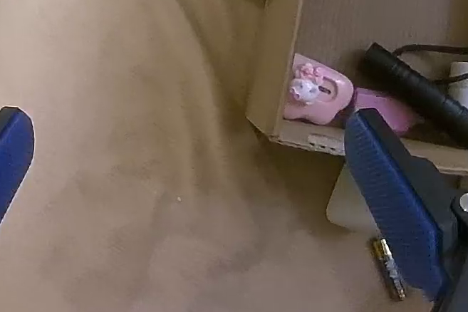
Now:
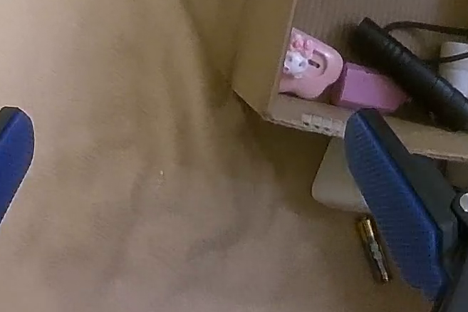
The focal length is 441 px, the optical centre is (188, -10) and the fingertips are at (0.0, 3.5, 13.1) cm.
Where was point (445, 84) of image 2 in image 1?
[454, 103]
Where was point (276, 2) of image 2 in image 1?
[282, 28]
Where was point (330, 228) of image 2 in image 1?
[345, 248]
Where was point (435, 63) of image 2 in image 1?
[444, 83]
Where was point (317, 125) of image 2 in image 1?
[322, 144]
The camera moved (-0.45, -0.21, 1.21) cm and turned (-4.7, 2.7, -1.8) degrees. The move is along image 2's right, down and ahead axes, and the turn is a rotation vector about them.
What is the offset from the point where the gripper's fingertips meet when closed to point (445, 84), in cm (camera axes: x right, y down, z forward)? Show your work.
Same point in image 1: (454, 103)
Lens distortion: too large to triangulate
Depth by eye ≈ 21.3 cm
Right of the camera ≈ 14.4 cm
Down from the camera ≈ 5.3 cm
Offset = (right, down, depth) − fingertips = (14.4, 5.3, 21.3) − (0.0, 3.5, 13.1) = (14.4, 1.8, 8.2) cm
Would closing now pinch that exact spot? no
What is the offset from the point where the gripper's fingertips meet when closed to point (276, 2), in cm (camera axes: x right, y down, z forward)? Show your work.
Same point in image 1: (282, 28)
Lens distortion: small
Corrected for the turn = (282, 28) rotated by (4.7, -2.7, 1.8) degrees = (259, -6)
Shift in x = 259 − 276 = -17 px
Pixels from centre = 259 − 188 = 71 px
Depth = (focal length × move right − pixels from centre × move ahead) / shift = (441 × (-0.45) − 71 × 1.21) / (-17) = (-198.45 − 85.91) / (-17) = -284.36 / (-17) = 16.7 cm
Right of the camera = (x − centre x) × depth / focal length = (276 − 188) × 16.7 / 441 = 3.3 cm
Down from the camera = (y − centre y) × depth / focal length = (2 − (-10)) × 16.7 / 441 = 0.5 cm
Offset = (right, down, depth) − fingertips = (3.3, 0.5, 16.7) − (0.0, 3.5, 13.1) = (3.3, -3.0, 3.6) cm
Would closing now pinch that exact spot? no
